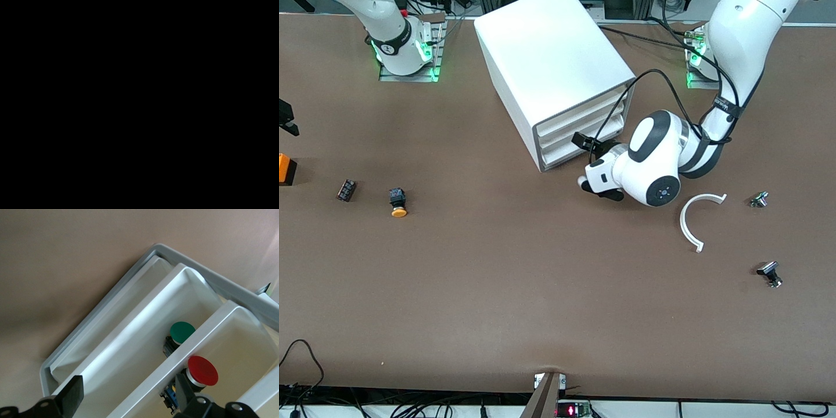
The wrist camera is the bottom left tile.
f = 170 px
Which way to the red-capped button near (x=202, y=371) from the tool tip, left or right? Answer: right
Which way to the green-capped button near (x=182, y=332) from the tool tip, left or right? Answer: right
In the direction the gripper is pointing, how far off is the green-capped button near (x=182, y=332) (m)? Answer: 0.082
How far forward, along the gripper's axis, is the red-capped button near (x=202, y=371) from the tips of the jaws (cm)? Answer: 3.1
